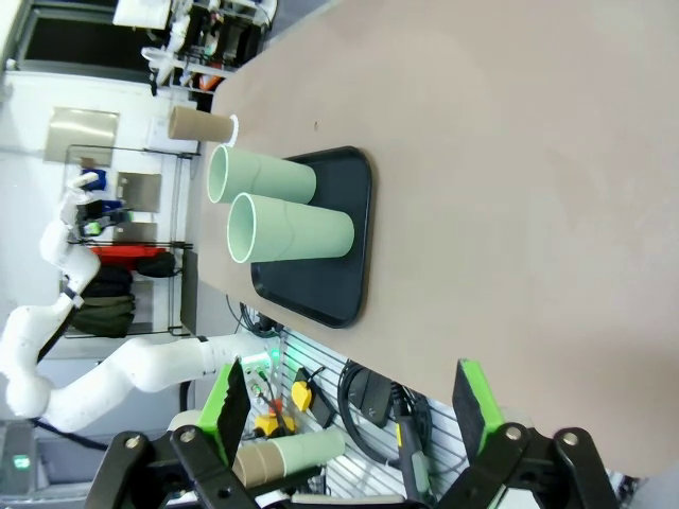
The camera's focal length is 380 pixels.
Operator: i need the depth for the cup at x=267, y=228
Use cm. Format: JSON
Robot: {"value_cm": 44.0}
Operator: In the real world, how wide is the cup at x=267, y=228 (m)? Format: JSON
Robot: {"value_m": 0.071}
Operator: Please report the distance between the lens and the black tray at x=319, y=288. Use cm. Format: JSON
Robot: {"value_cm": 60.2}
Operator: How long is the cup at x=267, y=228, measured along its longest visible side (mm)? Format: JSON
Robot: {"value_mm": 173}
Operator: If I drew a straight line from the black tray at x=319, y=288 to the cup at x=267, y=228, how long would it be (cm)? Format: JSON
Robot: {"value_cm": 18.8}
